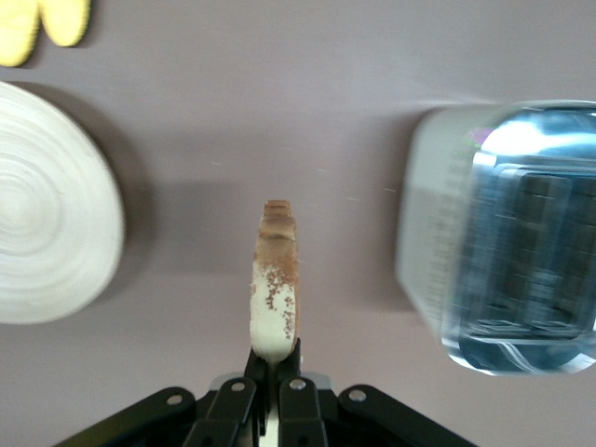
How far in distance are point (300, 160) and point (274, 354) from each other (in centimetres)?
34.3

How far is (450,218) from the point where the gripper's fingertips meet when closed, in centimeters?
23.0

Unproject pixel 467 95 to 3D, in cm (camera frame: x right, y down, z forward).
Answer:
(20.4, -15.7, 43.4)

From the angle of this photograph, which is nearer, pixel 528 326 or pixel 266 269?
pixel 266 269

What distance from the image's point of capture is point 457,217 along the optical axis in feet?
1.026

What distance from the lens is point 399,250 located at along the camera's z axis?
48.8 cm

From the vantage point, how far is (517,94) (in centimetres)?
43.5

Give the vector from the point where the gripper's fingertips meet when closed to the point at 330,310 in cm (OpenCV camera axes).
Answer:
(5.4, 6.4, 35.6)

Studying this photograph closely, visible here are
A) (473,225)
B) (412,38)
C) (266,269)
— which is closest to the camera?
(266,269)

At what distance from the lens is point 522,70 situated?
0.427 metres

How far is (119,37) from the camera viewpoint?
0.408 metres

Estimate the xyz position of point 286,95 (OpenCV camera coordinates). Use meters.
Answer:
(-0.017, -0.155, 0.431)

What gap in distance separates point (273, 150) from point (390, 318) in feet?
0.963

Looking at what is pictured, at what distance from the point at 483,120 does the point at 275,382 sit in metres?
0.273

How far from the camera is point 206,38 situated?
410 millimetres

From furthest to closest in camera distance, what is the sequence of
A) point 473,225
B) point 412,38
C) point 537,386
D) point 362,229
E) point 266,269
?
point 537,386 → point 362,229 → point 412,38 → point 473,225 → point 266,269

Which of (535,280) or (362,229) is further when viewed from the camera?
(362,229)

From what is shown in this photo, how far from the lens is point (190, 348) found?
0.534m

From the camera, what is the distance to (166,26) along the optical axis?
1.331 ft

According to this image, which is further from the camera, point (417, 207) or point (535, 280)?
point (417, 207)

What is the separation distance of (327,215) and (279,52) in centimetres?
20.6

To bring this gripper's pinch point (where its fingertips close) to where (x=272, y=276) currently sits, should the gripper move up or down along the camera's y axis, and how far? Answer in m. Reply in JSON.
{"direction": "up", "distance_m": 0.040}

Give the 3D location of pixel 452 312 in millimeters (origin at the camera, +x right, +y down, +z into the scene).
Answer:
(138, 79, 326)

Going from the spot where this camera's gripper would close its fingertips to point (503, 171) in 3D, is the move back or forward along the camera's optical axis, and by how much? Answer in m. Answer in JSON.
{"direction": "forward", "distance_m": 0.119}

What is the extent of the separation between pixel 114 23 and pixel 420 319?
54.8 centimetres

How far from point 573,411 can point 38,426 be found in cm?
86.5

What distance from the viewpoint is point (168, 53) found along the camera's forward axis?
41.4 cm
